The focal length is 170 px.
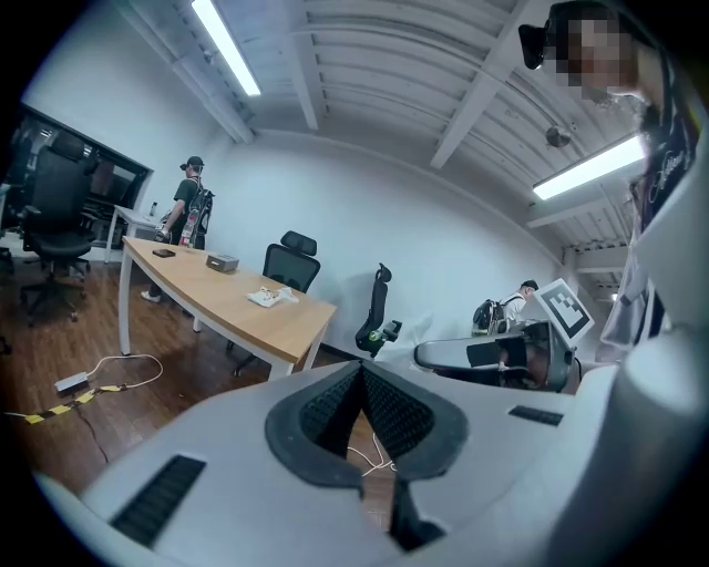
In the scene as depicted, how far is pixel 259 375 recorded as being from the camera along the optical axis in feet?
3.71

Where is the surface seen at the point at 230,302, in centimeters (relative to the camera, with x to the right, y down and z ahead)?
(-45.6, 7.8, 52.2)

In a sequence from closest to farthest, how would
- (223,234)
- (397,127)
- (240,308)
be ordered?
(240,308) < (397,127) < (223,234)

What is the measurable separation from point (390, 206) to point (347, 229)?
0.61 meters

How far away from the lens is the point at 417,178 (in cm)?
191.9

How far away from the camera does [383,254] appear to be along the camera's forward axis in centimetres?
195.6

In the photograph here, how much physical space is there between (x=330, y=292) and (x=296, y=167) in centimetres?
175.3

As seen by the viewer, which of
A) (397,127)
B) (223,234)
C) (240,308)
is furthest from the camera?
(223,234)

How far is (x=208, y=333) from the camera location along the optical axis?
4.135ft

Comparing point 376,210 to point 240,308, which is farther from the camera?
point 376,210

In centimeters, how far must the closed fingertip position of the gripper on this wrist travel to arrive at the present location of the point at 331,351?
205.5

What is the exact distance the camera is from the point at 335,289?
196.6 centimetres

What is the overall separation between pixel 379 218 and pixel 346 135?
4.071 feet

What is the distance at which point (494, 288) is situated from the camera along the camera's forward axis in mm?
1944

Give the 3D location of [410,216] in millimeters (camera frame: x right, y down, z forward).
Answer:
(665, -805, 1938)

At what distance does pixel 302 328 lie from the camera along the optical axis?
0.60 m

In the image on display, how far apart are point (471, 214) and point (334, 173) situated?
6.288ft

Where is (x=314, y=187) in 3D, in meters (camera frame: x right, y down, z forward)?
(-0.543, -1.201, 1.939)

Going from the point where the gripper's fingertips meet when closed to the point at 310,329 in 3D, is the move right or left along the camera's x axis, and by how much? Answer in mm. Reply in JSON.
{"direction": "left", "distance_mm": 186}

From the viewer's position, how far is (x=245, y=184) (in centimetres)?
194.1

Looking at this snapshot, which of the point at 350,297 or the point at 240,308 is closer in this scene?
the point at 240,308

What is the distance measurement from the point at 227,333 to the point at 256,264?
183.8 centimetres

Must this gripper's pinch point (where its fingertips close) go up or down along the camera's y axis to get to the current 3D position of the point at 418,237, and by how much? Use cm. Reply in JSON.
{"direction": "up", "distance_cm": 59.4}

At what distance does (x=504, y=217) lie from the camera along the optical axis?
1.82 metres

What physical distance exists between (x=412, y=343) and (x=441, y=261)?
2.08 metres

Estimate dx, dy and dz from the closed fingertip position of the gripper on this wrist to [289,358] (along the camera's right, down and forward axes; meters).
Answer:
(-0.187, 0.153, 0.297)
